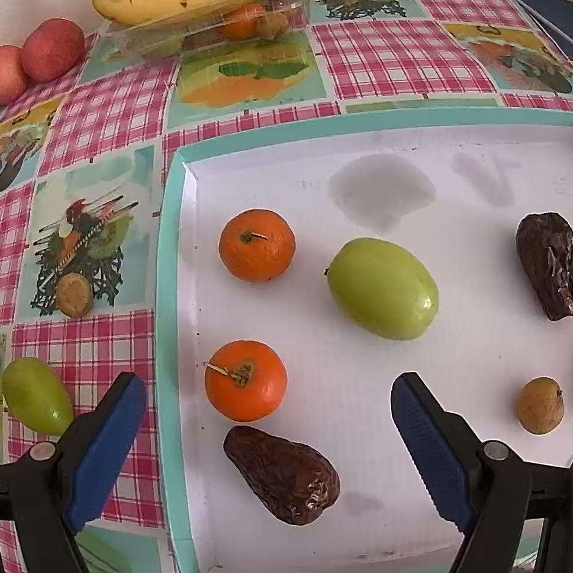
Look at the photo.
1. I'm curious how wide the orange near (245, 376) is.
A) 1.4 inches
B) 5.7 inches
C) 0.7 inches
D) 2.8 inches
A
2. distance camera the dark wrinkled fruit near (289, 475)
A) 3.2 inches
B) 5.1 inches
B
